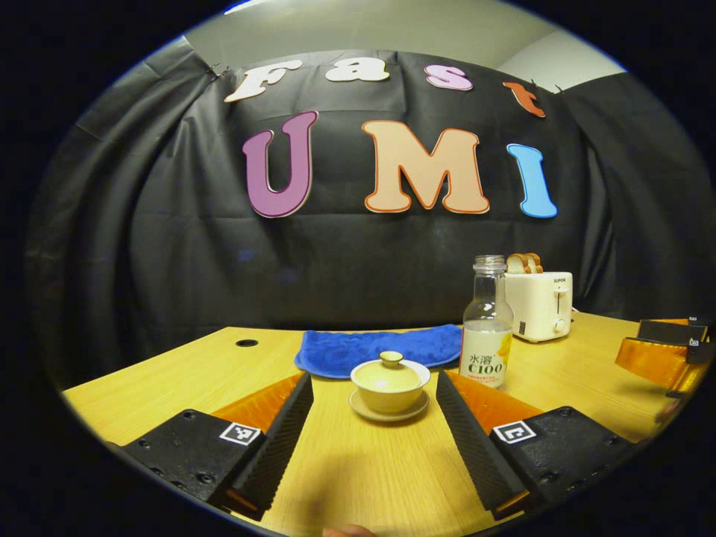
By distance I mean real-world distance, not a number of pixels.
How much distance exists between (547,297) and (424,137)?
56.2cm

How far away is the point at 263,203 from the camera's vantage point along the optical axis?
59.4 cm

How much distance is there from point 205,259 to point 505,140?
1.017 meters

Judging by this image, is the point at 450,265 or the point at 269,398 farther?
the point at 450,265

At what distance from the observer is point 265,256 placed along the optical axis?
611 mm

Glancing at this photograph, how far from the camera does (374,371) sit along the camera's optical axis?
9.03 inches

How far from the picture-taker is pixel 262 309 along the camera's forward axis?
2.039 feet

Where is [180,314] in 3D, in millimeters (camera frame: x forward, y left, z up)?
(550, 526, -147)

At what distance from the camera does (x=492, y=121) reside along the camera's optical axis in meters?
0.556

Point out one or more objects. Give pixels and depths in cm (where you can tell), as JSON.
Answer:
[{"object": "teacup", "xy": [391, 388], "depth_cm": 20.4}, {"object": "white toaster", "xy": [539, 304], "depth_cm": 36.1}, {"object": "blue cloth", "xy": [378, 349]}, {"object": "desk", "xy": [375, 476]}, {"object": "bottle", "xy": [487, 325], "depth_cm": 21.8}]

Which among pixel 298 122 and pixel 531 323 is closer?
pixel 531 323

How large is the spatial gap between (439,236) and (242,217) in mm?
543

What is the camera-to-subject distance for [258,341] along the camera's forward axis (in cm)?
50.6

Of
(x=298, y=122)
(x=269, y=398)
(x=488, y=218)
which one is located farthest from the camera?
(x=488, y=218)

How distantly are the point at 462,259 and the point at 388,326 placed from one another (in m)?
0.279

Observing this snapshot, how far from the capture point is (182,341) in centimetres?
54.0

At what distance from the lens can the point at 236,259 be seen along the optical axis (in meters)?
0.613

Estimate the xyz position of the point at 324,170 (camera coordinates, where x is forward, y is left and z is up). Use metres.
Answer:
(0.579, 0.093, 0.294)
